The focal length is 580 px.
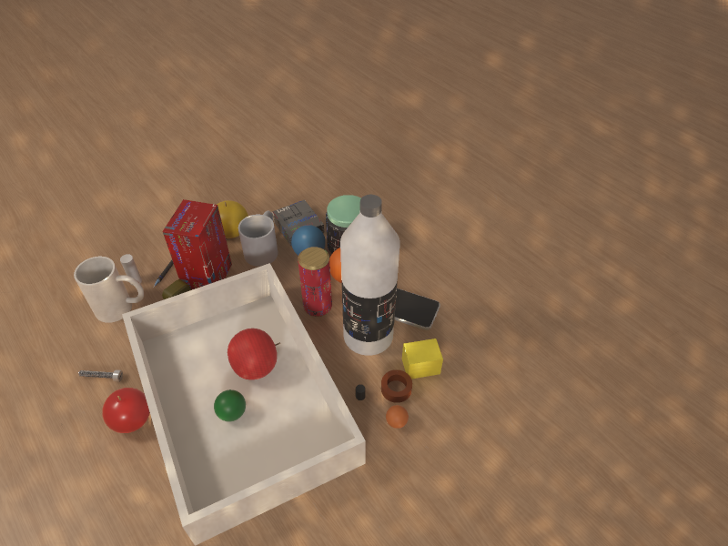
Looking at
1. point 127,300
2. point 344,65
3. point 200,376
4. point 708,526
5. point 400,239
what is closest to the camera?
point 708,526

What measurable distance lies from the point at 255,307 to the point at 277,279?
0.283ft

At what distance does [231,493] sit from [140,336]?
0.329 metres

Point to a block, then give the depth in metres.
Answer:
[422,358], 0.942 metres

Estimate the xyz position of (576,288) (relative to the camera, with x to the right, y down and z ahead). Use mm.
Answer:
(404, 29, 1107)

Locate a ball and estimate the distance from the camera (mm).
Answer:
[229, 405], 883 mm

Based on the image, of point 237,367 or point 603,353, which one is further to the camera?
point 603,353

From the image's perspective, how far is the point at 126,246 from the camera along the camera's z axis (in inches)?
46.21

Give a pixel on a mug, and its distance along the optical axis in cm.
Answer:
[261, 246], 110.0 cm

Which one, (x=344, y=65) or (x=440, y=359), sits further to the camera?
(x=344, y=65)

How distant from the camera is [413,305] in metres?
1.066

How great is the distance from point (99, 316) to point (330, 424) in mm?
464

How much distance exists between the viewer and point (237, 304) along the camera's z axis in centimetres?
106.2

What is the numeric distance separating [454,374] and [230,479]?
39.2cm

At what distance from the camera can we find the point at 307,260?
0.967m

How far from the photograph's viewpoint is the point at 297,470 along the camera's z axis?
78.9 centimetres

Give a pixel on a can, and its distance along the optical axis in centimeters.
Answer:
[315,281], 98.1 centimeters

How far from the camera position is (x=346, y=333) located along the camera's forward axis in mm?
993

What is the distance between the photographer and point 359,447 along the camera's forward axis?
0.823 metres

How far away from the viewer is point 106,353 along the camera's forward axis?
1002mm

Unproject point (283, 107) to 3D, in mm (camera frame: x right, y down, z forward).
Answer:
(-209, -429, 1511)
